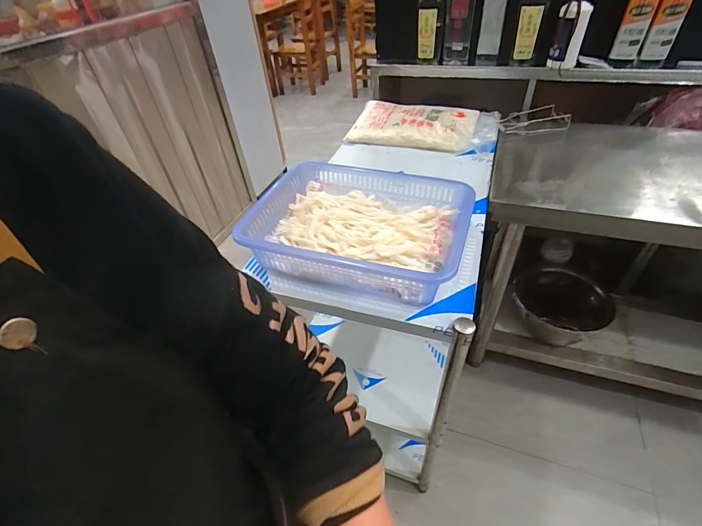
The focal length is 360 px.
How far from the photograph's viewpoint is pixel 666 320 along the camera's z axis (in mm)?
1283

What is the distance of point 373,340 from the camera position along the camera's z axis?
1098 mm

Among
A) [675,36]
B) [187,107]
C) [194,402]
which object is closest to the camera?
[194,402]

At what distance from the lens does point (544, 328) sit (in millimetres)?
1122

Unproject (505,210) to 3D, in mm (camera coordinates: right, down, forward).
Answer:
(352, -119, 823)

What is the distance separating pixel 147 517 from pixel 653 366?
1.441 metres

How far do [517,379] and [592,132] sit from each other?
0.844 m

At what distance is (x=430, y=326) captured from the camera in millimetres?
578

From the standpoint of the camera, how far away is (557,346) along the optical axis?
46.49 inches

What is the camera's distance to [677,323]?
4.166 ft

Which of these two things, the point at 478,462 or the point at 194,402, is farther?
the point at 478,462

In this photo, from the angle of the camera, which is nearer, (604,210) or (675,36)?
(604,210)

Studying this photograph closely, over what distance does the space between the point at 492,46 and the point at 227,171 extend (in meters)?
1.337

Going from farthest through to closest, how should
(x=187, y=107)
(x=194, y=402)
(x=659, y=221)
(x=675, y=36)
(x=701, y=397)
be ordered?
(x=187, y=107) > (x=701, y=397) > (x=675, y=36) > (x=659, y=221) > (x=194, y=402)

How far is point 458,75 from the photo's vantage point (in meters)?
1.140

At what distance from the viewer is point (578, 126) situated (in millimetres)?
1048

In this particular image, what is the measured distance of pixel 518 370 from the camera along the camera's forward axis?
4.344ft

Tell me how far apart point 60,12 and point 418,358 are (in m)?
2.207

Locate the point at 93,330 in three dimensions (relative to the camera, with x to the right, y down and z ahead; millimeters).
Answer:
(-112, 29, 157)

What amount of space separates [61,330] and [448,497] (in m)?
1.199

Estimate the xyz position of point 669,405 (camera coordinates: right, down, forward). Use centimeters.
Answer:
(105.8, 47.3, 120.4)

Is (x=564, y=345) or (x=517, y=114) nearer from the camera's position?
(x=517, y=114)

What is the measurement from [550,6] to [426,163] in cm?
53.7
